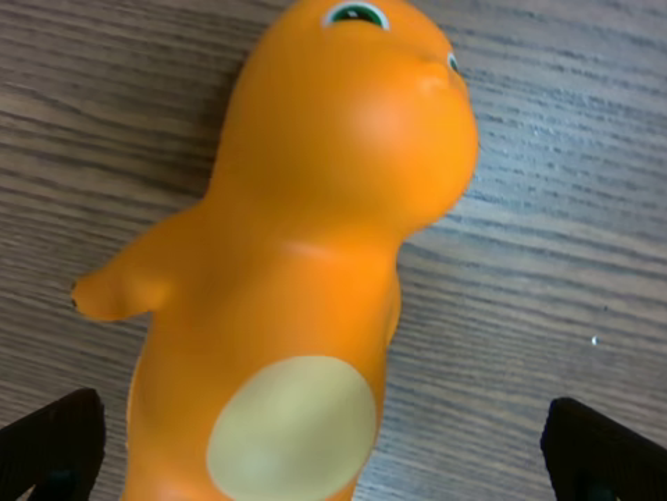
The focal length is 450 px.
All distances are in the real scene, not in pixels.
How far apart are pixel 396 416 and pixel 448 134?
0.376ft

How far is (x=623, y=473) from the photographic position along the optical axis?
7.1 centimetres

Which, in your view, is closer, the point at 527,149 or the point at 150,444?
the point at 150,444

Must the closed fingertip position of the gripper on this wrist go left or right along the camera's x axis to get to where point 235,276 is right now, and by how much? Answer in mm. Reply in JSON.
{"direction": "left", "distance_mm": 19}

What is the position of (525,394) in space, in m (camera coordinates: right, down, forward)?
(0.070, 0.053, 0.165)

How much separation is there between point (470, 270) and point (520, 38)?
0.251 feet

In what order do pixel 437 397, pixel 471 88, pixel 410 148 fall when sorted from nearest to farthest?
pixel 410 148 → pixel 471 88 → pixel 437 397

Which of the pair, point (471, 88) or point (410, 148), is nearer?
point (410, 148)

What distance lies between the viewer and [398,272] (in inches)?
6.25

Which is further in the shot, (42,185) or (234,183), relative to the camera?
(42,185)

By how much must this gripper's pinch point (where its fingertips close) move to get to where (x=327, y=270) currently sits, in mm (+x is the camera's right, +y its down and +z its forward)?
(1, -30, 5)

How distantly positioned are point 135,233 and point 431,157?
0.113 meters

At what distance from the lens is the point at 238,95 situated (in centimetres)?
9.9

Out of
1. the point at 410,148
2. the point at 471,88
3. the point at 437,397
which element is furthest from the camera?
the point at 437,397

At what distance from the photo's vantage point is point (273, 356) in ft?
0.308

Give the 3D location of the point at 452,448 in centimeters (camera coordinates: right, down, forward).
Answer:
(4.5, 7.5, 17.0)

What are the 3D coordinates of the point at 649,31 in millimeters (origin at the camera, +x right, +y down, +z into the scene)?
(99, -68, 141)

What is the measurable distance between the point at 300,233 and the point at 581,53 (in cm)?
11.3

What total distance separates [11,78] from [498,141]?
165mm

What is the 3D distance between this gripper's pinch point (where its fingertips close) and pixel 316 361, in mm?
11

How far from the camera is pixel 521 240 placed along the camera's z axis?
0.155m

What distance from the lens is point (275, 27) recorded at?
0.097 metres

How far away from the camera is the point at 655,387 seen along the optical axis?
0.163 m

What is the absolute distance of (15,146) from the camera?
0.509 feet

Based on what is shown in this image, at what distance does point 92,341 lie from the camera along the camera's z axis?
0.549 ft

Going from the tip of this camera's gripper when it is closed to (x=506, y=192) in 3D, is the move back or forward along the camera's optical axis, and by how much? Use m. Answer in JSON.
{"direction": "forward", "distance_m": 0.057}

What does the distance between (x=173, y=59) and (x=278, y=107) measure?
7.8 cm
